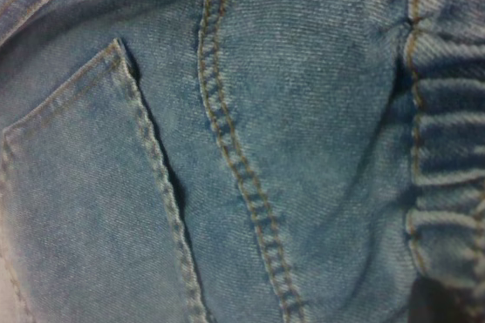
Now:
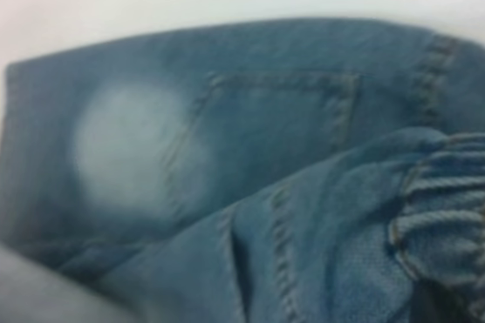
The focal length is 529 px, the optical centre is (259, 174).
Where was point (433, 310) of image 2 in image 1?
on the gripper
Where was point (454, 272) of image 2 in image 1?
moved
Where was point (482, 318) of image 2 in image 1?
on the gripper
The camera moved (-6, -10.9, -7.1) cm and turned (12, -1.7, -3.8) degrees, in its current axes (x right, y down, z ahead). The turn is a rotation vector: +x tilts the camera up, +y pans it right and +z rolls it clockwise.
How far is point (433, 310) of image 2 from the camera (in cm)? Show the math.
Match in image 1: it moves with the camera, so can't triangulate
Depth by eye ≈ 10.4 cm
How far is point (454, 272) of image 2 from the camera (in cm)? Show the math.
Match in image 1: it moved, so can't triangulate
Depth by eye ≈ 11.8 cm
